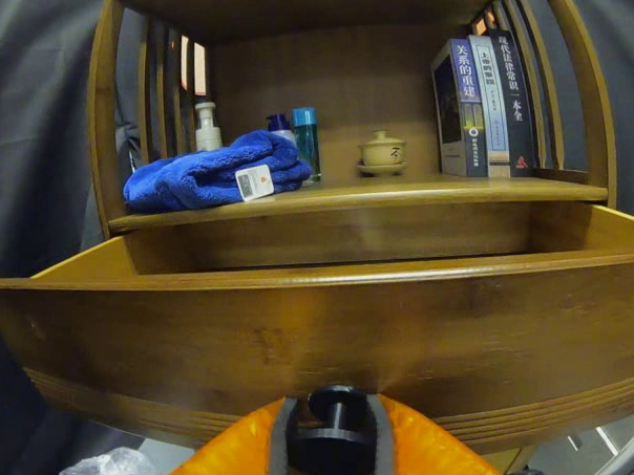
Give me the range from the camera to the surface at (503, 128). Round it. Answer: ~0.43 m
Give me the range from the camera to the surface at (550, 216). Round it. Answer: ~0.36 m
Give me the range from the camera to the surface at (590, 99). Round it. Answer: ~0.26 m
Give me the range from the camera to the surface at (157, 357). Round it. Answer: ~0.16 m
